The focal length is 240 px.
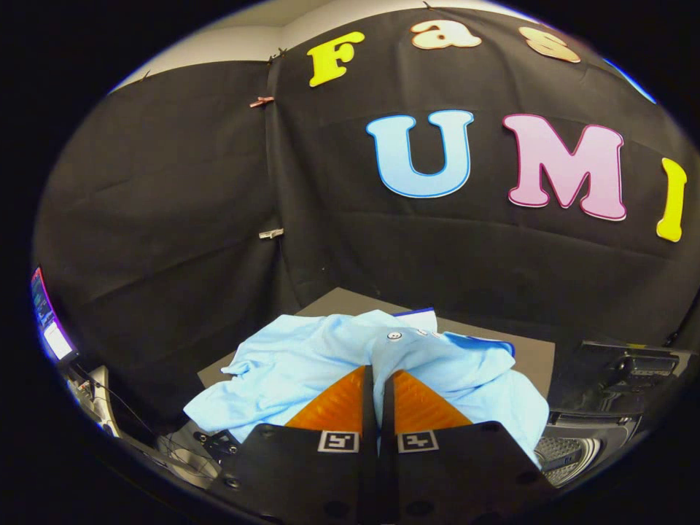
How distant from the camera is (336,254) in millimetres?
934

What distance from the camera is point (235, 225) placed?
828 mm

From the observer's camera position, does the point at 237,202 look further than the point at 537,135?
Yes

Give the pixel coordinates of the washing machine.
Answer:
(594, 423)

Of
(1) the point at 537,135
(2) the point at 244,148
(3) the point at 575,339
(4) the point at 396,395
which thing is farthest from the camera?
(2) the point at 244,148

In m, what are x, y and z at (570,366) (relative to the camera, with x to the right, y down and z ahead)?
(0.805, 0.443, 0.511)

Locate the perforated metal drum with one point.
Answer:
(565, 456)

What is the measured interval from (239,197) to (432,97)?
30.12 inches

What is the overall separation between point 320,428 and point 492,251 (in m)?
0.69

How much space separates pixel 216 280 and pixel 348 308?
2.147 feet

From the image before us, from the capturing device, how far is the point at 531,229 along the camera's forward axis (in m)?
0.51

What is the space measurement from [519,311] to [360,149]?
0.79 metres

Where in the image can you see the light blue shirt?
[302, 364]

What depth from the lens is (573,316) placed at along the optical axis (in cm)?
48.9

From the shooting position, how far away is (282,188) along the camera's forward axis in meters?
0.89

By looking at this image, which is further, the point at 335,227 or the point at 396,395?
the point at 335,227

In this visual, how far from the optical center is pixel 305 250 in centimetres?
97.1

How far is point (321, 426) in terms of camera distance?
0.07 m

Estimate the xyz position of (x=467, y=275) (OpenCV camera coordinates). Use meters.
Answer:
(0.363, 0.046, 0.680)

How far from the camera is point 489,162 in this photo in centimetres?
51.2

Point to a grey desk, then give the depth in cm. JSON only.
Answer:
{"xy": [532, 357], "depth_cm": 19.0}
